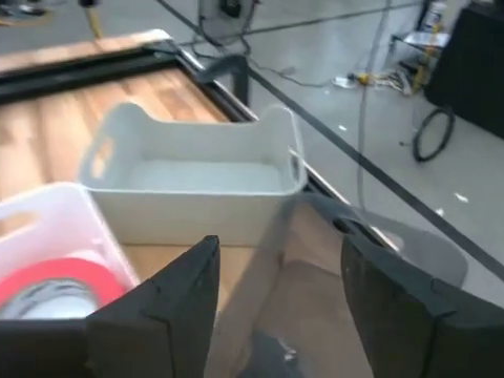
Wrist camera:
How far left or right, up or down, and forward or back must the fingertips move to reach the red tape roll at 68,268, in cm? Use a full sentence.
For the tool tip to get to the red tape roll at 68,268, move it 16.0 cm to the left, 10.0 cm down and 14.0 cm forward.
